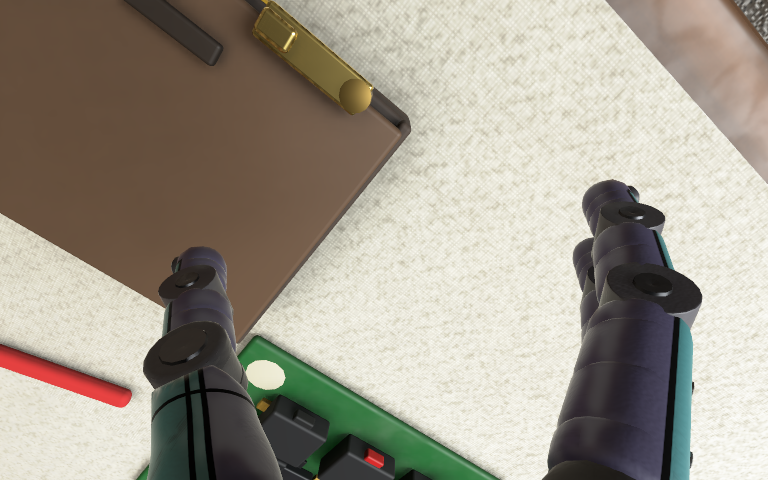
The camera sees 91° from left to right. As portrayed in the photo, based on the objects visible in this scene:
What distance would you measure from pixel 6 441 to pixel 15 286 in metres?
0.220

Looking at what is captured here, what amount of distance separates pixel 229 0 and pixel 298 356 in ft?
0.889

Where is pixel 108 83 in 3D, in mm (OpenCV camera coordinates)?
(-145, -82, 198)

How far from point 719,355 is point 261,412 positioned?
410 millimetres

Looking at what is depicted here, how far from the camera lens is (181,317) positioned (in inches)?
2.81

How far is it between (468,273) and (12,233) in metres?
0.360

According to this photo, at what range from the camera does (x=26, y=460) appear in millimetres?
419

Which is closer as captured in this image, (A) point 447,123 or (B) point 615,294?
(B) point 615,294

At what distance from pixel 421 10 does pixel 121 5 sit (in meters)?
0.156

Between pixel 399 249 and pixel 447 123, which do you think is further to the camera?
pixel 399 249

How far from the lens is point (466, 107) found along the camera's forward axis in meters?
0.244

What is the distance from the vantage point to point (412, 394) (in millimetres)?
354

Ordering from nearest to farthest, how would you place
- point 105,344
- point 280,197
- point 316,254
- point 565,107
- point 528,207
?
point 280,197 → point 565,107 → point 528,207 → point 316,254 → point 105,344

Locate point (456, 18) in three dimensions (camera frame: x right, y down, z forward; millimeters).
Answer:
(43, -131, 223)

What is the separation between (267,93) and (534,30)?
16.0 centimetres

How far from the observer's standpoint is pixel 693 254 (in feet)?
0.924

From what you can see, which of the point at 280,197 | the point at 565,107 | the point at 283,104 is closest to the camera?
the point at 283,104

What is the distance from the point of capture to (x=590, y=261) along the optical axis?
0.087m

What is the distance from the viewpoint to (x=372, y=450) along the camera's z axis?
35.9cm

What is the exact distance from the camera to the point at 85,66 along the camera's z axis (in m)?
0.194

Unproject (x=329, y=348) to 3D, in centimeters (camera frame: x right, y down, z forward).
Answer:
(-4.8, 9.6, 33.4)

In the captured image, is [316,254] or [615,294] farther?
[316,254]

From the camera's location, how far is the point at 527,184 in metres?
0.264
